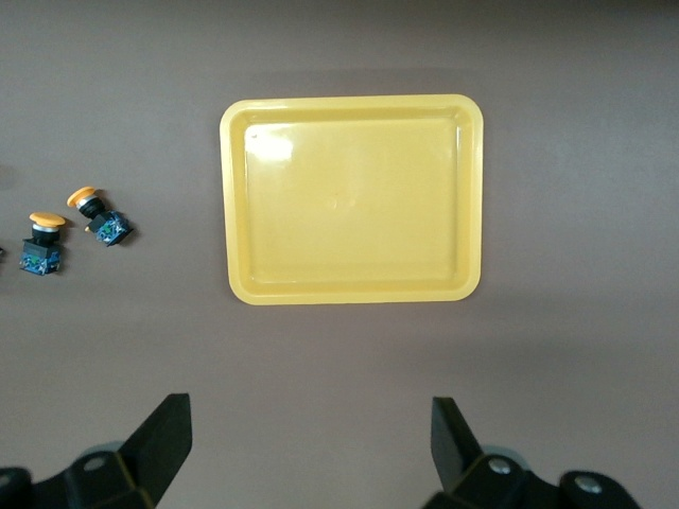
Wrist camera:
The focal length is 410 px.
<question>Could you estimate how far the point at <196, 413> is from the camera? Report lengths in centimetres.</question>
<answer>The depth is 60.1 cm.</answer>
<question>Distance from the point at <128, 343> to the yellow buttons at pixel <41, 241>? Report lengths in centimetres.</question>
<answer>I'd say 17.9 cm.</answer>
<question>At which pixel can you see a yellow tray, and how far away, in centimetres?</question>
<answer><353, 199>, 55.7 cm</answer>
